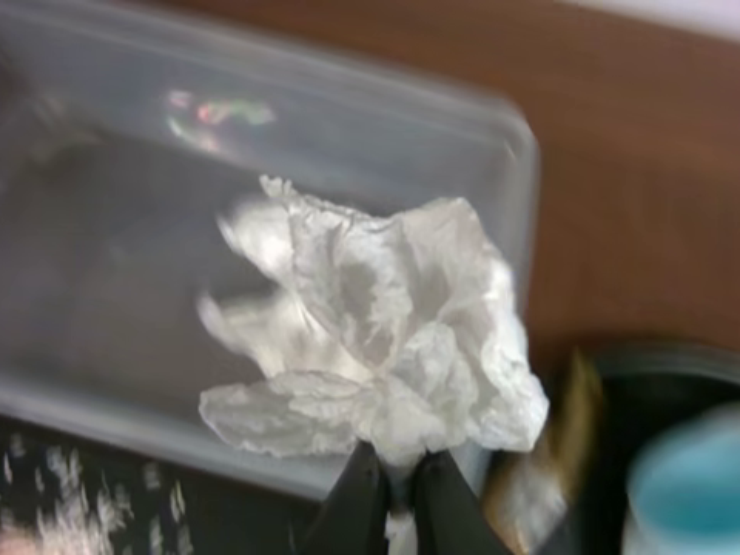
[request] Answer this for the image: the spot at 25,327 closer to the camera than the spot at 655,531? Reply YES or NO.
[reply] NO
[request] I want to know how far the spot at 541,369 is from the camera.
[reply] 30.2 centimetres
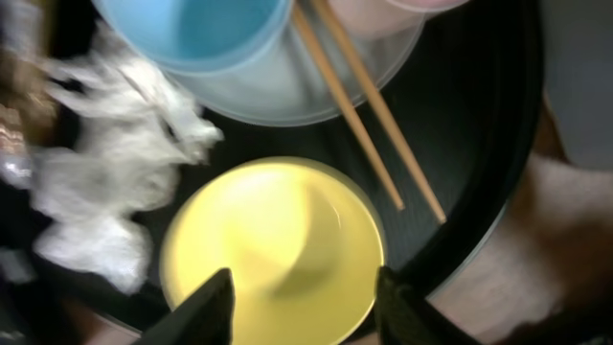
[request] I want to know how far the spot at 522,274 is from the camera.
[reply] 24.1 centimetres
